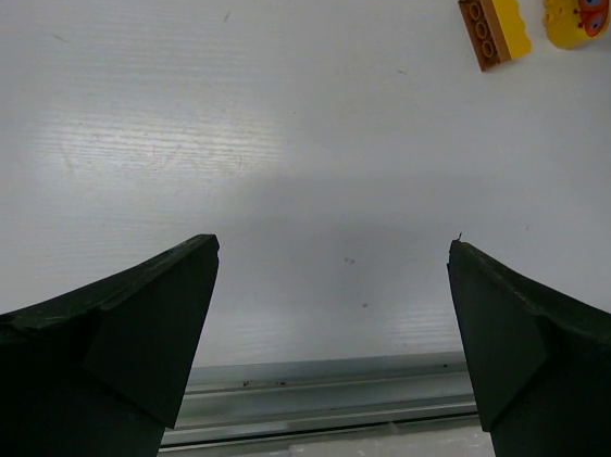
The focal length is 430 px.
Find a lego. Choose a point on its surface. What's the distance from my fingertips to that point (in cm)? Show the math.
Where the fingertips would meet: pixel (330, 248), depth: about 14.9 cm
Lego: pixel (489, 7), depth: about 33.1 cm
Ahead = object depth - fingertip depth = 33.1 - 14.9 = 18.2 cm
Right of the fingertips: about 11.7 cm
Down from the fingertips: about -16.8 cm
Straight-line distance = sqrt(ahead^2 + right^2 + down^2) = sqrt(18.2^2 + 11.7^2 + (-16.8)^2) = 27.4 cm
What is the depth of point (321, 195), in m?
0.343
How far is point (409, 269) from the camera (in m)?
0.361
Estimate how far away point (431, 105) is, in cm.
35.8
